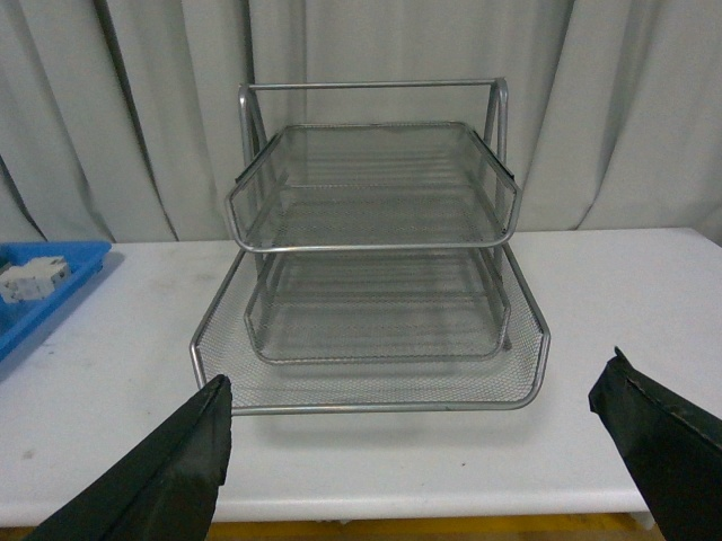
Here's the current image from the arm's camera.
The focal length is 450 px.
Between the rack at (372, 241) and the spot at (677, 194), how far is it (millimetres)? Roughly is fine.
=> 583 millimeters
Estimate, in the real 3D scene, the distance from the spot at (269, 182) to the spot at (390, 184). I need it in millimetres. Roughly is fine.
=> 216 millimeters
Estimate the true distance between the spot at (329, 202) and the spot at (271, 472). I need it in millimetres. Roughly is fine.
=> 433 millimeters
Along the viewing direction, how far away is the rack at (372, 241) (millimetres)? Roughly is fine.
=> 394 millimeters
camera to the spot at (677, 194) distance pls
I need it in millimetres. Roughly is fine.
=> 700 millimeters
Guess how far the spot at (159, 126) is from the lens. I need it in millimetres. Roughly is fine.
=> 642 millimeters
